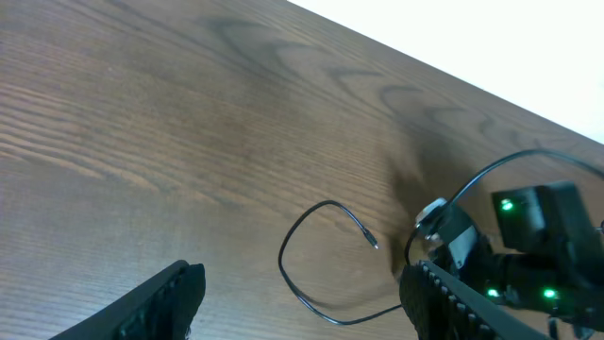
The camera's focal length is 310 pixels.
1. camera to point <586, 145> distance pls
Maybe 740 millimeters.
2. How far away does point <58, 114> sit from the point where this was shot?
The camera is 353 millimeters from point <58, 114>.
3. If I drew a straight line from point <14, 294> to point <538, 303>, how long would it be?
roughly 511 millimeters
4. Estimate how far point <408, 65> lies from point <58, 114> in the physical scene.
~547 millimeters
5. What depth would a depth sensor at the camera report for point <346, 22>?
Roughly 535 millimeters.
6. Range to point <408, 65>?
I'd say 576 millimeters.
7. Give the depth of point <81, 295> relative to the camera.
About 325 millimeters.
